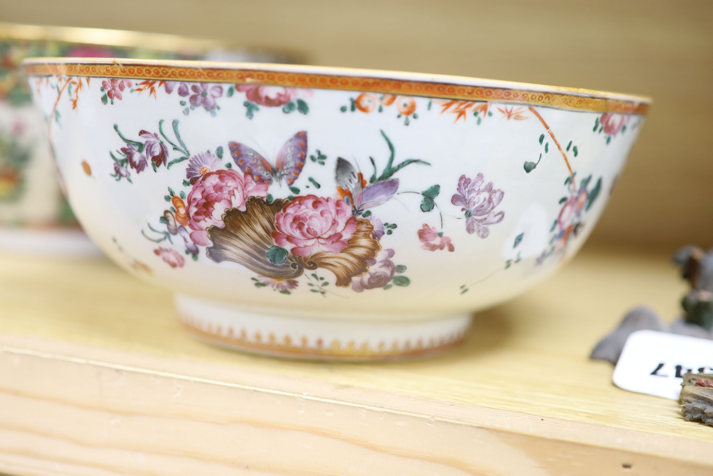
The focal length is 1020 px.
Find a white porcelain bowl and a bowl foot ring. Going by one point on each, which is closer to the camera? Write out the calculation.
White porcelain bowl: pixel (329, 191), depth ≈ 40.2 cm
Bowl foot ring: pixel (321, 334), depth ≈ 45.4 cm
Comparison: 40.2 < 45.4
Closer: white porcelain bowl
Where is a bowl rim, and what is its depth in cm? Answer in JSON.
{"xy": [343, 83], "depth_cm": 38.9}
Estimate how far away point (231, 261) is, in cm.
42.8
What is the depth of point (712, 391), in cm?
40.0
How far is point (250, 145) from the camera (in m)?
0.40
